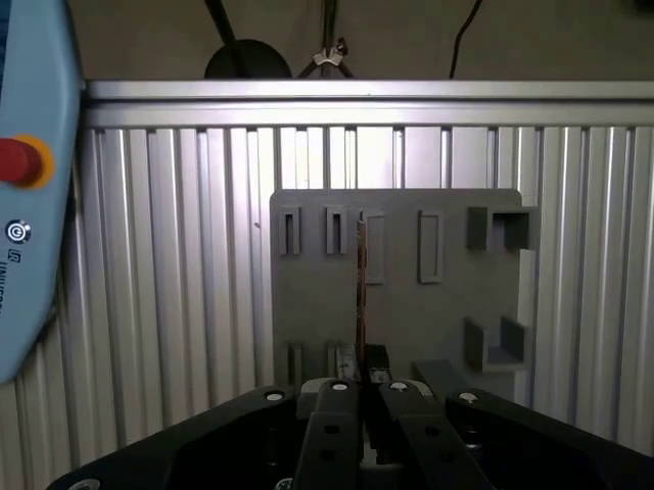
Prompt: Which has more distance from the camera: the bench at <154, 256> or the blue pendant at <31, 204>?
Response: the bench

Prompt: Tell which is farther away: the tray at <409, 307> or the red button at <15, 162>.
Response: the tray

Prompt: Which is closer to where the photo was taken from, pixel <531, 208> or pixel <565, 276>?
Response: pixel <531, 208>

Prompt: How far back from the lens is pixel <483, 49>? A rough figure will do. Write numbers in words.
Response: one hundred sixteen centimetres

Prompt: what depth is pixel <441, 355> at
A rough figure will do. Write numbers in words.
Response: thirty-four centimetres

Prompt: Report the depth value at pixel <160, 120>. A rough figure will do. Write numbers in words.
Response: thirty-two centimetres

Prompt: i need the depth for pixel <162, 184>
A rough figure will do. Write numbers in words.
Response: thirty-two centimetres

